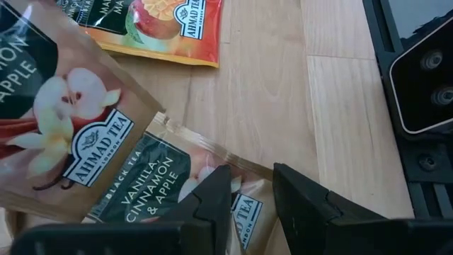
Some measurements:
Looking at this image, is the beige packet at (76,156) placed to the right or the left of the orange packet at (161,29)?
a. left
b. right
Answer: a
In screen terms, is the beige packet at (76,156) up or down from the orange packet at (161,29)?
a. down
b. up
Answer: a
